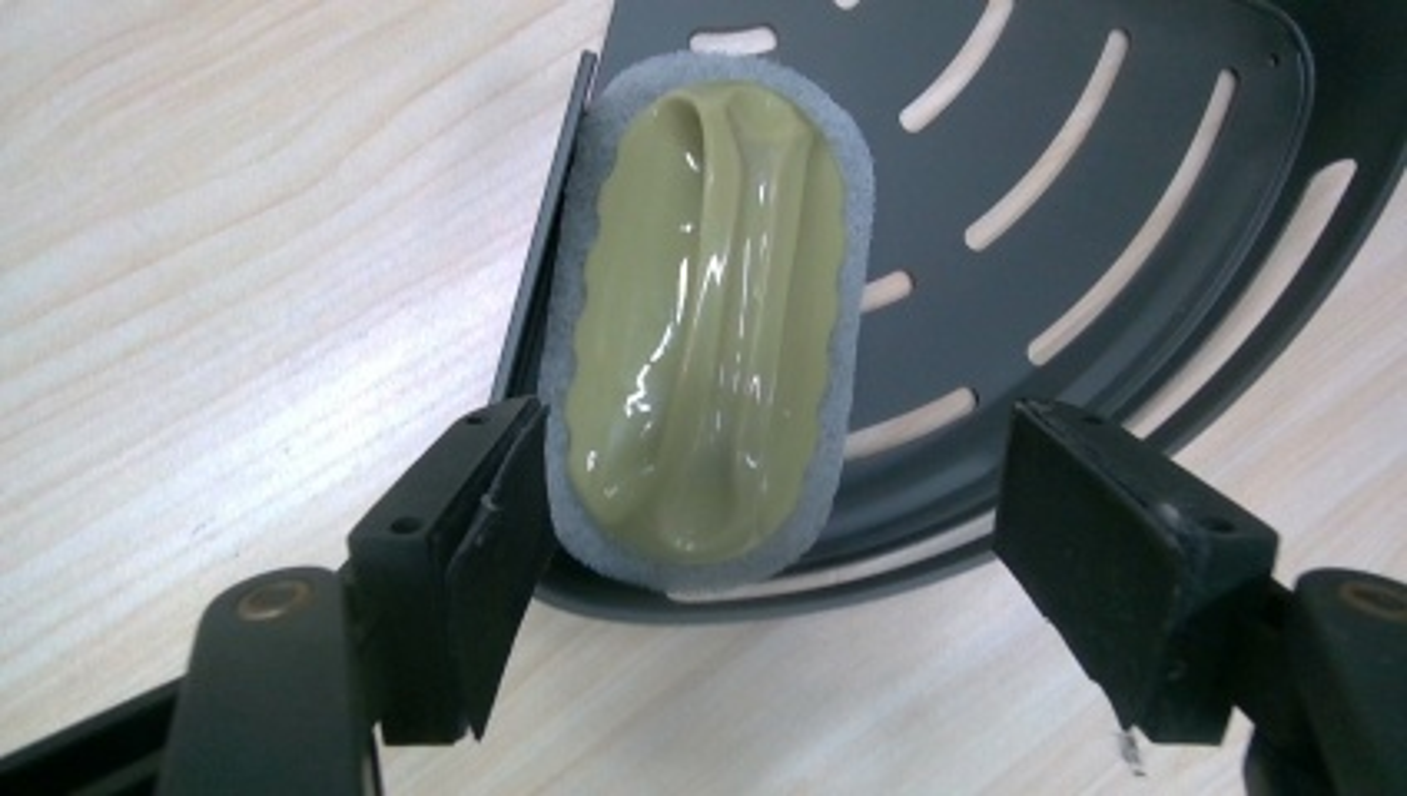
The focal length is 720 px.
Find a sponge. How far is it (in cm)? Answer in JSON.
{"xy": [721, 184], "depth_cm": 16.2}
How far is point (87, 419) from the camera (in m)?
0.181
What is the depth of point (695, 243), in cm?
16.4
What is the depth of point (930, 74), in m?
0.215
